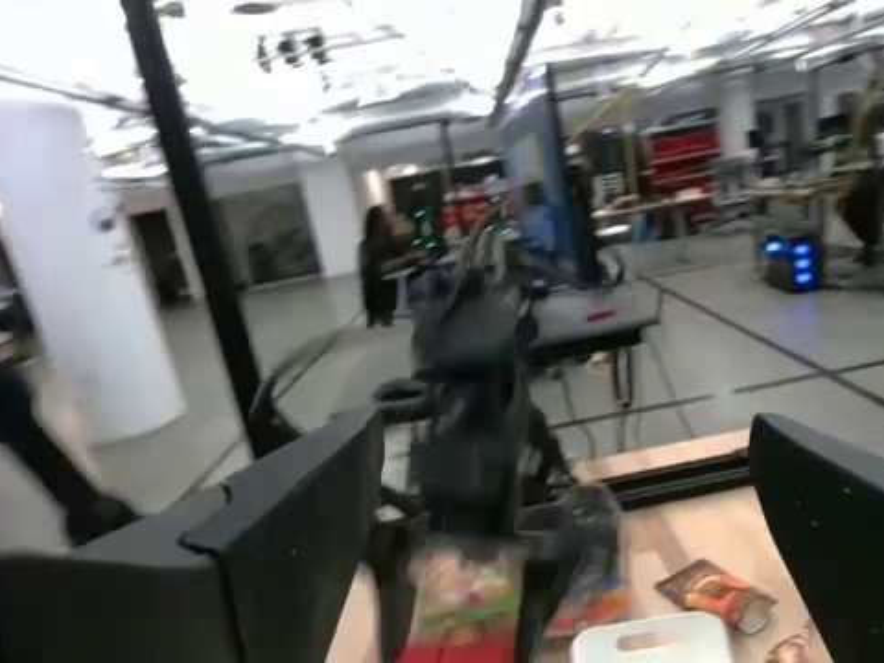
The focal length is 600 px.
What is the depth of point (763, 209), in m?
5.625
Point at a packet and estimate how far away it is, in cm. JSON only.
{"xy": [700, 588], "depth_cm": 70.2}
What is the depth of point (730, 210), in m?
5.775
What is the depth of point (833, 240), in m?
5.086
